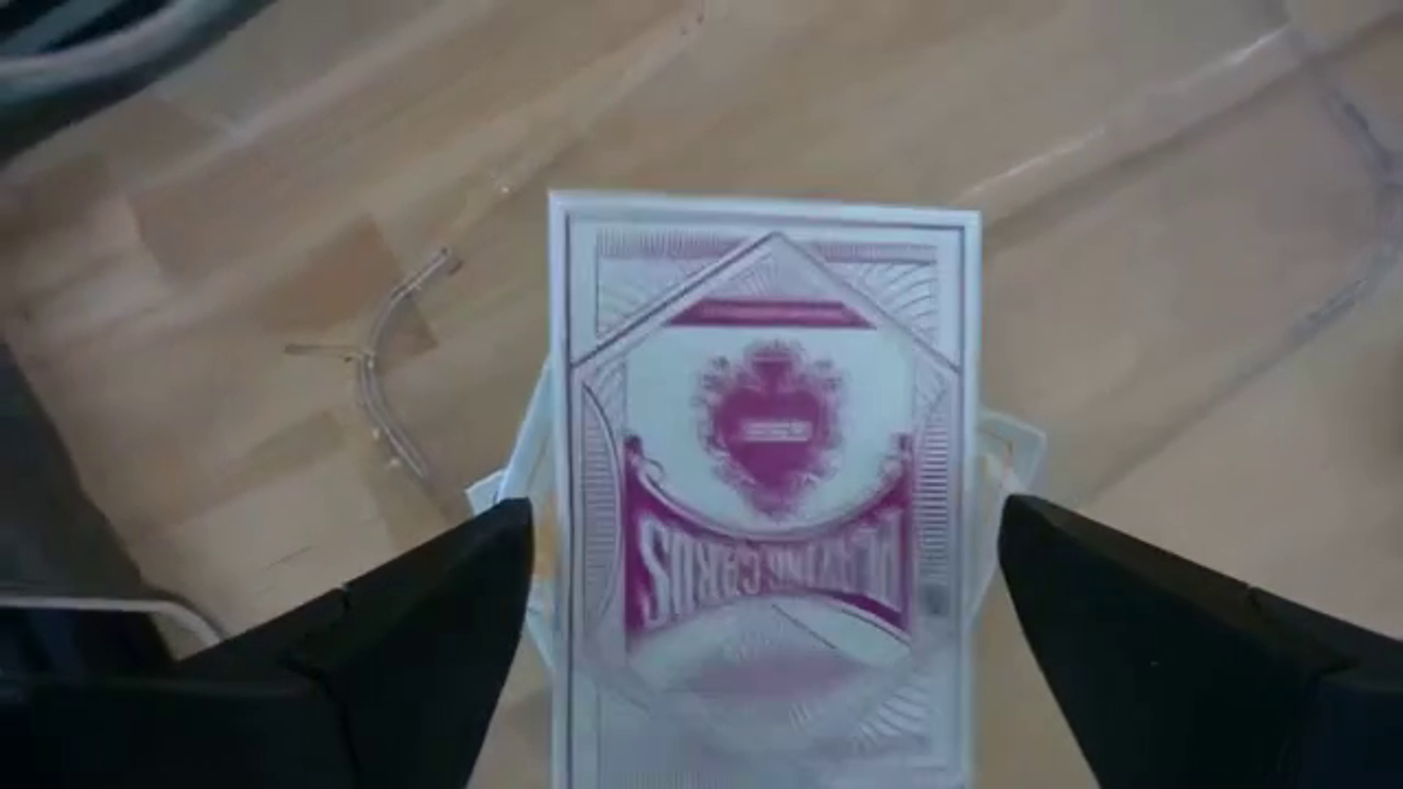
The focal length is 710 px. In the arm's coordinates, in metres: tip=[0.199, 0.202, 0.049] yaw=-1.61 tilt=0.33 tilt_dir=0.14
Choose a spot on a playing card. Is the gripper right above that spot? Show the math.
Playing card: at (757, 470)
Where the gripper would land: (773, 524)
Error right in the picture ≈ -0.002 m
Error up in the picture ≈ 0.009 m
Picture right, in the arm's axes = (cos(yaw), sin(yaw)) = (cos(-1.61), sin(-1.61)) = (-0.039, -0.999)
Picture up, in the arm's axes = (-sin(yaw), cos(yaw)) = (0.999, -0.039)
Move = error right * picture right + error up * picture up = -0.002 * (-0.039, -0.999) + 0.009 * (0.999, -0.039) = (0.009, 0.002) m
Target = tip + move = (0.199, 0.202) + (0.009, 0.002) = (0.208, 0.204) m
Length of the move = sqrt(0.009^2 + 0.002^2) = 0.009 m
Lined up (within 0.02 m)? 0.009 < 0.02, so yes
